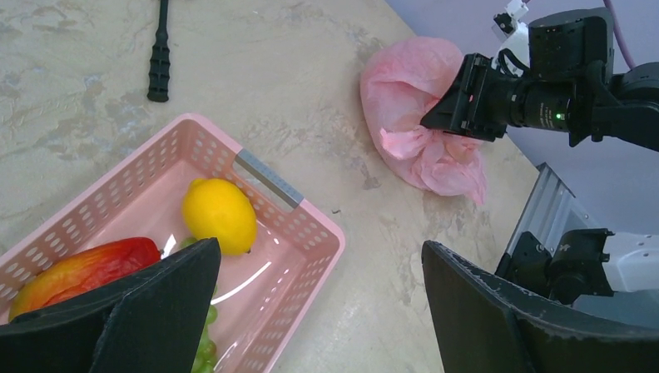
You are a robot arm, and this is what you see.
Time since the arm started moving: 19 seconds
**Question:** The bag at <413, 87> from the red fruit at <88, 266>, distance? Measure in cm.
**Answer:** I'd say 45.4cm.

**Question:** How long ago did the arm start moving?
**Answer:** The arm started moving 19 seconds ago.

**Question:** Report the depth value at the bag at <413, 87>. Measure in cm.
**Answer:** I'd estimate 53.2cm.

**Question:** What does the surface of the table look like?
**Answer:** It is pale with a mottled, wood-like grain and some darker spots.

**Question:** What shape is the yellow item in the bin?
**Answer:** It is rounded, with a small bump at one end.

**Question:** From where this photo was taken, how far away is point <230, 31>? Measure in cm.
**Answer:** Around 51.7cm.

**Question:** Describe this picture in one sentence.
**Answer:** A robot arm grips a crumpled pink plastic bag on a table, next to a pink bin holding what look like a yellow fruit, a red and yellow fruit and some green grapes.

